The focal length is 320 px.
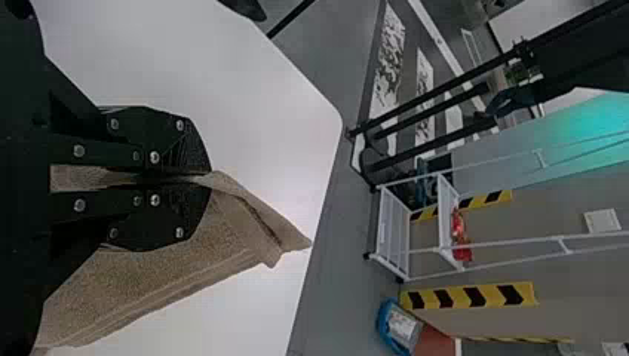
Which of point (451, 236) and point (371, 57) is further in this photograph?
point (371, 57)

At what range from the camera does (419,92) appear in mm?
3712

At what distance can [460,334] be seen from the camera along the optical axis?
2387 mm

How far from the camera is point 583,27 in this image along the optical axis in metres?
1.486

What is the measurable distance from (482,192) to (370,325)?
116.7 cm

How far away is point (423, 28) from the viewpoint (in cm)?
467.4

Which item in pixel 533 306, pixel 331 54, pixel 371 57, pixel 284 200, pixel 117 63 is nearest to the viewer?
pixel 117 63

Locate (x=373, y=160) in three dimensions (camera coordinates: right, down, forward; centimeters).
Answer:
(40.1, -11.7, 241.1)

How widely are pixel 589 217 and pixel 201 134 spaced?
1.985m

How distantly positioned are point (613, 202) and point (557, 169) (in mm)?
351

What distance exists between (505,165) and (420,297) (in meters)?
1.061

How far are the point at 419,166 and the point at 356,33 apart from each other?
1.356 meters

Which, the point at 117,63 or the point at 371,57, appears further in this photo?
the point at 371,57

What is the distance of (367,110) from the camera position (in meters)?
2.655

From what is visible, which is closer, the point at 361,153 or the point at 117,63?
the point at 117,63

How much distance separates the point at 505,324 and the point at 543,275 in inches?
21.89

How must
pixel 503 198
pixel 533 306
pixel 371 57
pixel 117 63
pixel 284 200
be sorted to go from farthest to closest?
pixel 371 57 → pixel 503 198 → pixel 533 306 → pixel 284 200 → pixel 117 63

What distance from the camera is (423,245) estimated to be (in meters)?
2.257

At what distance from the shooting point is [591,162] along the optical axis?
1824mm

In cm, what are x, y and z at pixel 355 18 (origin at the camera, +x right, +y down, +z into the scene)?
(34.1, -150.1, 304.1)

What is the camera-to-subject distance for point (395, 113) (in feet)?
6.912

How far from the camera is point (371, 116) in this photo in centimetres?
268.4

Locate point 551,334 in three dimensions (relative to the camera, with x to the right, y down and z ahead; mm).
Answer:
(1456, 993, 2004)
